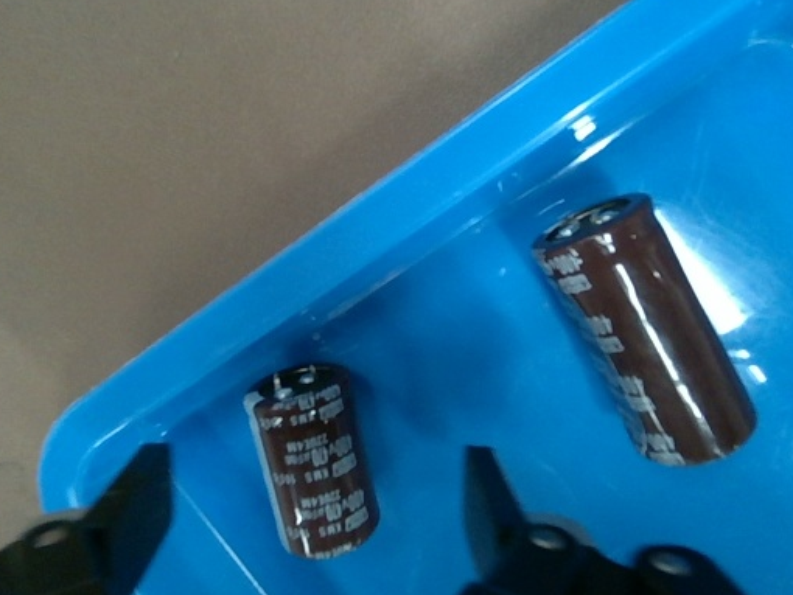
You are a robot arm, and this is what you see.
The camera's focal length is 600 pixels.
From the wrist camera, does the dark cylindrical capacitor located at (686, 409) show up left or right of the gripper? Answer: Right.
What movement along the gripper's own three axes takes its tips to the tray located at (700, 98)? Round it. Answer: 4 inches to the right, 4 inches up, 0 inches back.
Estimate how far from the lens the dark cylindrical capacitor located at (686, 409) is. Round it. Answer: 5 inches.
